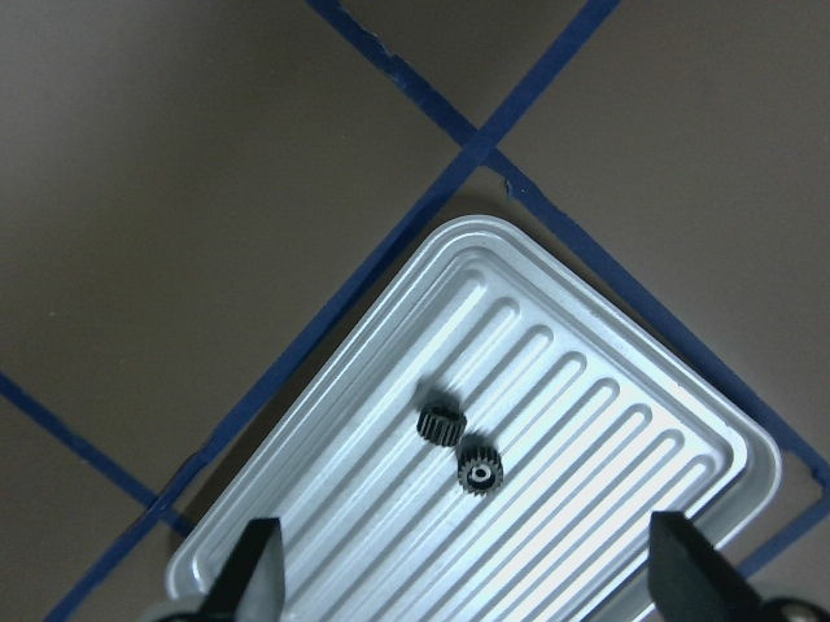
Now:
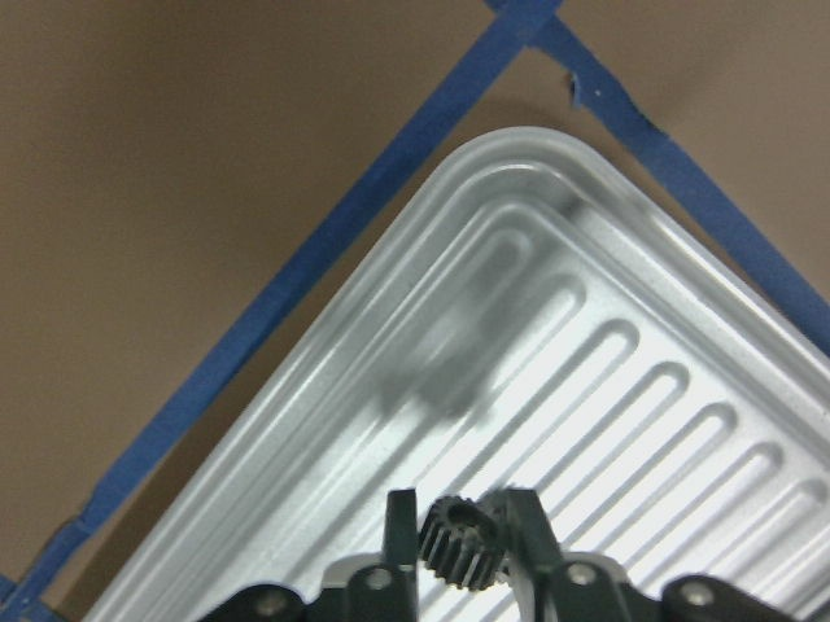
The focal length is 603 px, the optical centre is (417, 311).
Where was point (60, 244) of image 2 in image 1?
[202, 279]
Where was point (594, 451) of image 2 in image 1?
[530, 409]
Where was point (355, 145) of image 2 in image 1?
[380, 221]
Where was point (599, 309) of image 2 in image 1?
[529, 318]
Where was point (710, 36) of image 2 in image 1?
[588, 158]
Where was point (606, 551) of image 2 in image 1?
[541, 475]
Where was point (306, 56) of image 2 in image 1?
[351, 170]
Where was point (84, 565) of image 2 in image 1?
[204, 484]
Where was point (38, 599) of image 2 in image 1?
[171, 507]
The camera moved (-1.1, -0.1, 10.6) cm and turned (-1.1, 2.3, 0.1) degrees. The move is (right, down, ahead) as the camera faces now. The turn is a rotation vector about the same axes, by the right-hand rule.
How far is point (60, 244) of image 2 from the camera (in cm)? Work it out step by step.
Match in image 1: (202, 279)
Lens distortion: small
With the camera's turn undone = (202, 279) rotated by (1.1, -2.3, -0.1) degrees = (174, 267)
Disparity in x = 174 - 60 = 114 px
Pixels from centre = 174 - 417 = -243 px
Depth = (focal length * move right - pixels from centre * move ahead) / disparity = (603 * (-1.1) - (-243) * 10.6) / 114 = (-663.3 - (-2575.8)) / 114 = 1912.5 / 114 = 16.8 cm
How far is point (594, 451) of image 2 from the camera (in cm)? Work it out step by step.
Match in image 1: (530, 409)
Lens distortion: small
With the camera's turn undone = (530, 409) rotated by (1.1, -2.3, -0.1) degrees = (505, 396)
Disparity in x = 505 - 594 = -89 px
Pixels from centre = 505 - 417 = 88 px
Depth = (focal length * move right - pixels from centre * move ahead) / disparity = (603 * (-1.1) - 88 * 10.6) / (-89) = (-663.3 - 932.8) / (-89) = -1596.1 / (-89) = 17.9 cm
